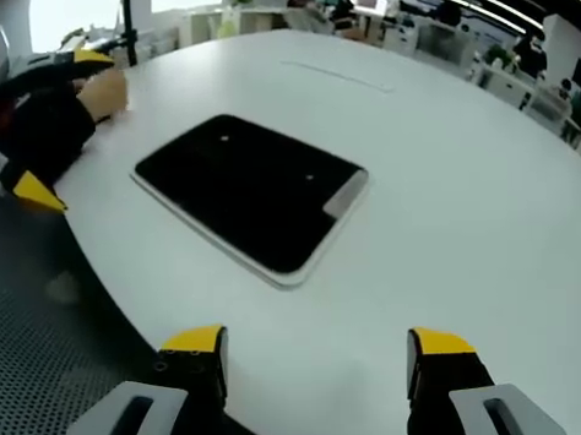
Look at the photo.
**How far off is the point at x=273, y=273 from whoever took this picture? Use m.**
Close to 0.185m.

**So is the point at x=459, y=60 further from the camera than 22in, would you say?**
yep

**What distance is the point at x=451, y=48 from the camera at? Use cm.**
Roughly 131.6cm.

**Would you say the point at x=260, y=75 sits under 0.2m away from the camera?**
nope

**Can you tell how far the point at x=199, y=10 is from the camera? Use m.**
It's 3.495m away.

